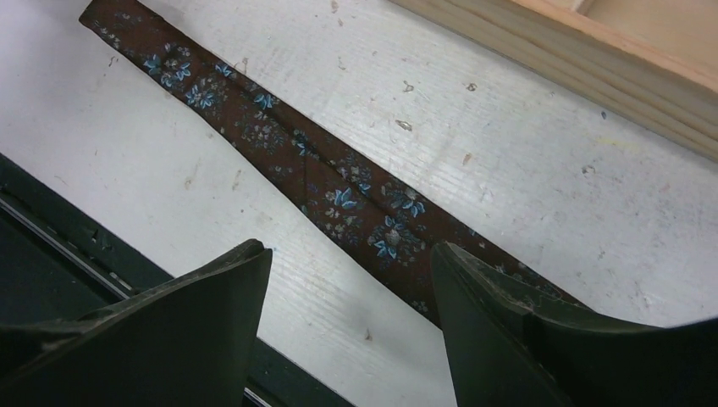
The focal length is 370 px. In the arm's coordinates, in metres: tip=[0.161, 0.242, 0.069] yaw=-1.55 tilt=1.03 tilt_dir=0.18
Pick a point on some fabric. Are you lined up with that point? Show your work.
Fabric: pixel (384, 224)
Where the gripper would land if lowered vertically: (377, 250)
Offset right in the picture ≈ 0.004 m
Offset up in the picture ≈ 0.015 m
Picture right, in the arm's axes = (cos(yaw), sin(yaw)) = (cos(-1.55), sin(-1.55)) = (0.021, -1.000)
Picture up, in the arm's axes = (-sin(yaw), cos(yaw)) = (1.000, 0.021)
Move = offset right * picture right + offset up * picture up = 0.004 * (0.021, -1.000) + 0.015 * (1.000, 0.021) = (0.015, -0.004) m
Target = tip + move = (0.161, 0.242) + (0.015, -0.004) = (0.176, 0.238) m
Distance to move = sqrt(0.015^2 + (-0.004)^2) = 0.016 m
Lined up (within 0.02 m)? 0.016 < 0.02, so yes
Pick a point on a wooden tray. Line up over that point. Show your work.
Wooden tray: pixel (626, 50)
Where the gripper would land if lowered vertically: (377, 250)
Offset right in the picture ≈ 0.116 m
Offset up in the picture ≈ 0.083 m
Picture right, in the arm's axes = (cos(yaw), sin(yaw)) = (cos(-1.55), sin(-1.55)) = (0.021, -1.000)
Picture up, in the arm's axes = (-sin(yaw), cos(yaw)) = (1.000, 0.021)
Move = offset right * picture right + offset up * picture up = 0.116 * (0.021, -1.000) + 0.083 * (1.000, 0.021) = (0.085, -0.114) m
Target = tip + move = (0.161, 0.242) + (0.085, -0.114) = (0.246, 0.128) m
Distance to move = sqrt(0.085^2 + (-0.114)^2) = 0.142 m
Lined up before moving (within 0.02 m)? 0.142 >= 0.02, so no
